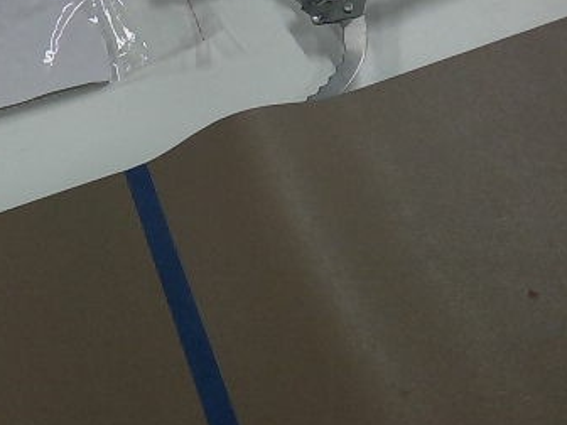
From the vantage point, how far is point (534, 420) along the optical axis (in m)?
0.267

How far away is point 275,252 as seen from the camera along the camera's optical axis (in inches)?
12.11

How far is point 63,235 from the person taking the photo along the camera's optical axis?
0.319m

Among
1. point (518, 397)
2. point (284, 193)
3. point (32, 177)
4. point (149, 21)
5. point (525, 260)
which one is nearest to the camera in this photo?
point (518, 397)

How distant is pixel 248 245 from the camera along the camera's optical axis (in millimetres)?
310

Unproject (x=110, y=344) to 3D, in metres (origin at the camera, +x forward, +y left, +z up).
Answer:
(0.291, 0.065, -0.050)

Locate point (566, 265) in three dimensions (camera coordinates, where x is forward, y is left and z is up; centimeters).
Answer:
(29.8, -10.4, -2.0)

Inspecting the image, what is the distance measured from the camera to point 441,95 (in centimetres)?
34.5

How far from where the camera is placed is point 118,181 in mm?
332

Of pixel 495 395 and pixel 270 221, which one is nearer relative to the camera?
pixel 495 395

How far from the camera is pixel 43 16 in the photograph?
0.541 meters

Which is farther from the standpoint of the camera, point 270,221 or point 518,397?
point 270,221

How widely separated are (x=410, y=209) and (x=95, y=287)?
0.128 metres

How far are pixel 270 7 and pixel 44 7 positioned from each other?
0.527 feet

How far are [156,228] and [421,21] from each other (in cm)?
27.9

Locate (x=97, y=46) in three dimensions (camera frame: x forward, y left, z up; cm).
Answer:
(52.3, 12.6, 11.2)

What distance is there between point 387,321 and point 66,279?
0.126 m

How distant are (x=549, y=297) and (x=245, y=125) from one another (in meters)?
0.140

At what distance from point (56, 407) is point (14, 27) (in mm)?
342

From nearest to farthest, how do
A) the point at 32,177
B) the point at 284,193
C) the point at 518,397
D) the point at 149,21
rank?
the point at 518,397, the point at 284,193, the point at 32,177, the point at 149,21

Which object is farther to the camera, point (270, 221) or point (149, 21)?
point (149, 21)

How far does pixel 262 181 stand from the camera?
32.5 cm

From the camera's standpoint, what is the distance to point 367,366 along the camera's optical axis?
0.280 meters
